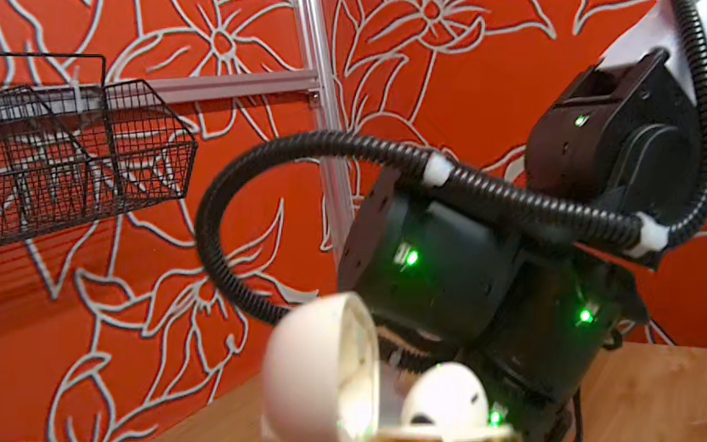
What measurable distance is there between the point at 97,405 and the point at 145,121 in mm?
323

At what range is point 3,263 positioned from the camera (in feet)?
2.206

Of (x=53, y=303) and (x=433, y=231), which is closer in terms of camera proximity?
(x=433, y=231)

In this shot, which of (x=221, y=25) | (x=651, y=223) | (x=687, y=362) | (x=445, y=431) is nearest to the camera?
(x=445, y=431)

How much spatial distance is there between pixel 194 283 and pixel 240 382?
162 mm

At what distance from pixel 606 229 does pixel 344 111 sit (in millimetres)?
818

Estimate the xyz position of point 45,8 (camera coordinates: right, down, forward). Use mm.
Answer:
(-341, -229, 690)

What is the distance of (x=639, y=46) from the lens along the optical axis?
25.9 cm

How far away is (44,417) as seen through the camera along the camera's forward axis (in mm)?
703

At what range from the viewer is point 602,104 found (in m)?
0.247

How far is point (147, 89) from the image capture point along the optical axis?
745mm

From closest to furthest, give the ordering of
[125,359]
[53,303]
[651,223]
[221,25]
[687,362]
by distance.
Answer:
1. [651,223]
2. [687,362]
3. [53,303]
4. [125,359]
5. [221,25]

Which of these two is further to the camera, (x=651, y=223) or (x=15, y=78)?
(x=15, y=78)

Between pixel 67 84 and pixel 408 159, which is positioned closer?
pixel 408 159

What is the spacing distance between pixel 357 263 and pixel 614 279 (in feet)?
0.387

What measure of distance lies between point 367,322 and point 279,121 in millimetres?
886

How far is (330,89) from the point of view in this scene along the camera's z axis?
1.007 m

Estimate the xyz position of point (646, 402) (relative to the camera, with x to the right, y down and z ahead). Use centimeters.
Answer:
(30.6, 17.5, 57.0)

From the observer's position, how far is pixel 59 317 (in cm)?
71.6

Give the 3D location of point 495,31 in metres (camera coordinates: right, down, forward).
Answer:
(0.211, -0.260, 0.796)

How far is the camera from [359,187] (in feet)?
3.364

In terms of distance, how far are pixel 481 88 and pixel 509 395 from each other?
64.6cm

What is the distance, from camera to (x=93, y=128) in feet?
2.349
